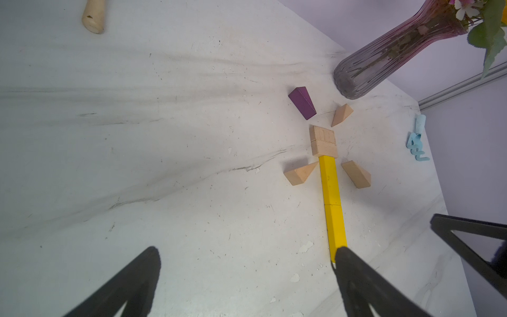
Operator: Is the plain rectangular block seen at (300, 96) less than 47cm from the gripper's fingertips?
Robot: yes
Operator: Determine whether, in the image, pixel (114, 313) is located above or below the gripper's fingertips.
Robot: below
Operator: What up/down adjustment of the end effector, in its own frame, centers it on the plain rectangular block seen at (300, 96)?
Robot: up by 2.9cm
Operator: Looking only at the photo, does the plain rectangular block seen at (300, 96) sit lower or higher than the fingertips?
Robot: higher
